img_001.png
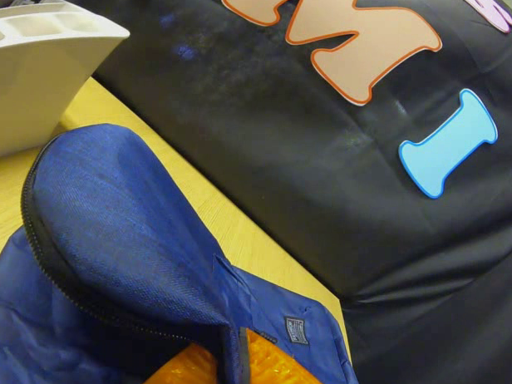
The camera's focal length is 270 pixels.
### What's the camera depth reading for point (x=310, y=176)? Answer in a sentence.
In camera coordinates, point (x=310, y=176) has a depth of 55.7 centimetres.

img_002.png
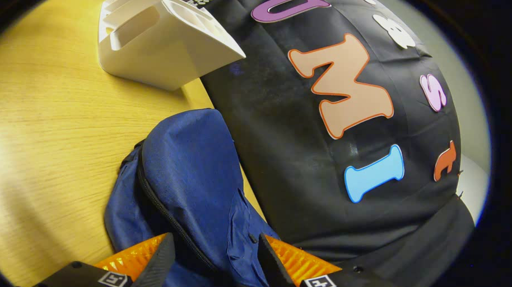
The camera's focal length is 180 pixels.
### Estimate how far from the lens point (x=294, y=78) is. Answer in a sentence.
Point (x=294, y=78) is at a depth of 58.4 centimetres.

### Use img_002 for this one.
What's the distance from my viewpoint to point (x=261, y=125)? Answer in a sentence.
The distance from the camera to point (x=261, y=125) is 63.0 centimetres.

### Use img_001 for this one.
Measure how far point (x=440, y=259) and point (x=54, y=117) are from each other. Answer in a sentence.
The 3D distance between point (x=440, y=259) and point (x=54, y=117) comes to 86.9 centimetres.

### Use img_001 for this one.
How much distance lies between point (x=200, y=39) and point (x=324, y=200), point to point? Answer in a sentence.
A string stretched from point (x=200, y=39) to point (x=324, y=200) would measure 47.6 centimetres.

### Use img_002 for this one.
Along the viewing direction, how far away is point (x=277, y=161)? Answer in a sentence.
The z-distance from the camera to point (x=277, y=161) is 63.8 centimetres.

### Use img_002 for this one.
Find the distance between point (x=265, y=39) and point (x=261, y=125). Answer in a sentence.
The Euclidean distance from point (x=265, y=39) to point (x=261, y=125) measures 37.5 centimetres.

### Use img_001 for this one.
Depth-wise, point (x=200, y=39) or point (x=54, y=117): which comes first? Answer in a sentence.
The nearer to the camera, of point (x=200, y=39) and point (x=54, y=117), is point (x=54, y=117).

